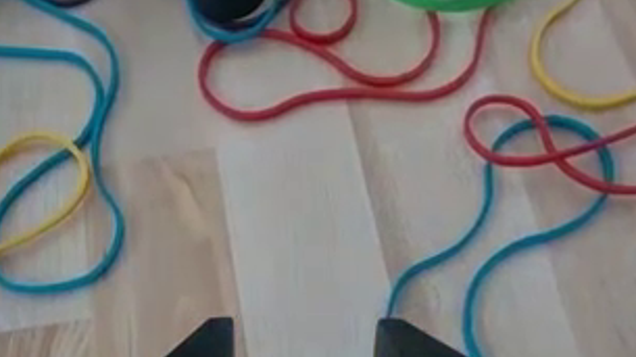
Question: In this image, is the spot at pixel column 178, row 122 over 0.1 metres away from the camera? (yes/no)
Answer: Yes.

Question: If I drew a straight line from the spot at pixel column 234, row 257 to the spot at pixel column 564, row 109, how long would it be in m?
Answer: Close to 0.112 metres.

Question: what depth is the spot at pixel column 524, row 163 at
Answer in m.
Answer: Around 0.210 metres.

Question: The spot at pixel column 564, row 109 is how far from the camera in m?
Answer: I'd estimate 0.220 metres.

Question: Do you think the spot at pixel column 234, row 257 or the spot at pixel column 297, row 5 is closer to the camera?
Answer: The spot at pixel column 234, row 257 is closer to the camera.

